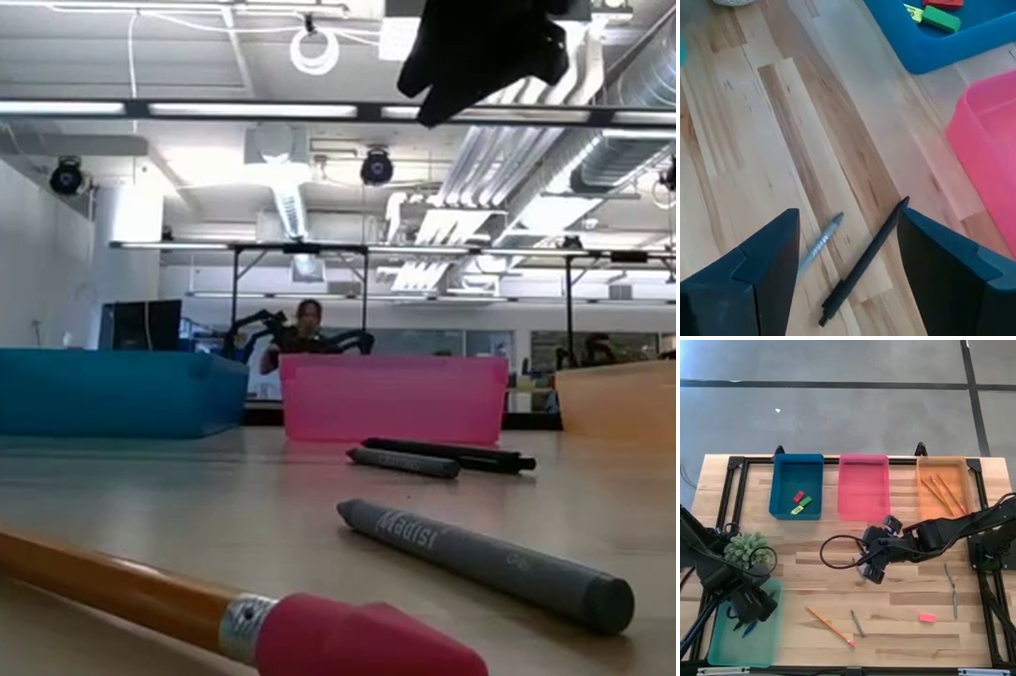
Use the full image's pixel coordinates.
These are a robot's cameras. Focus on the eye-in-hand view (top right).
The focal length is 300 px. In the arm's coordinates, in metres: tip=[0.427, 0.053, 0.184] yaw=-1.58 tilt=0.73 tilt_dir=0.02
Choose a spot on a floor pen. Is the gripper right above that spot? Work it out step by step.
Floor pen: at (864, 263)
Going straight down, the gripper lands at: (841, 261)
Error right in the image ≈ 0.022 m
Error up in the image ≈ -0.002 m
Image right, in the arm's axes = (cos(yaw), sin(yaw)) = (cos(-1.58), sin(-1.58)) = (-0.009, -1.000)
Image up, in the arm's axes = (-sin(yaw), cos(yaw)) = (1.000, -0.009)
Move = error right · image right + error up · image up = 0.022 · (-0.009, -1.000) + (-0.002) · (1.000, -0.009) = (-0.002, -0.022) m
Goal = tip + move = (0.427, 0.053) + (-0.002, -0.022) = (0.425, 0.031) m
Distance to move = √((-0.002)² + (-0.022)²) = 0.022 m
Lined up (within 0.02 m)? 0.022 ≥ 0.02, so no
